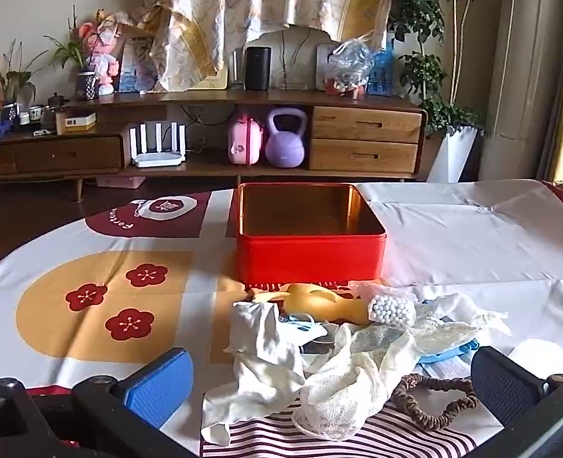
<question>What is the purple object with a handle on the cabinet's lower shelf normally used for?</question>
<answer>Strength training exercise</answer>
<question>Guess how far the purple kettlebell located at (286,146) is from the lens. [cm] Reply in plain English.</question>
<answer>Somewhere near 185.4cm.</answer>
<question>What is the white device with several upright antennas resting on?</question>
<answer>It is on the lower shelf of the wooden cabinet.</answer>
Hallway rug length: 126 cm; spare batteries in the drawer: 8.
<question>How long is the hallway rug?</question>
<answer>126 cm</answer>
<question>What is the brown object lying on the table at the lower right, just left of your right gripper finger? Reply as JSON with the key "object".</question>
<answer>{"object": "hair scrunchie"}</answer>
<question>the depth at the wooden sideboard located at (198,140) (cm)? Reply in plain English.</question>
<answer>Its depth is about 210.4cm.</answer>
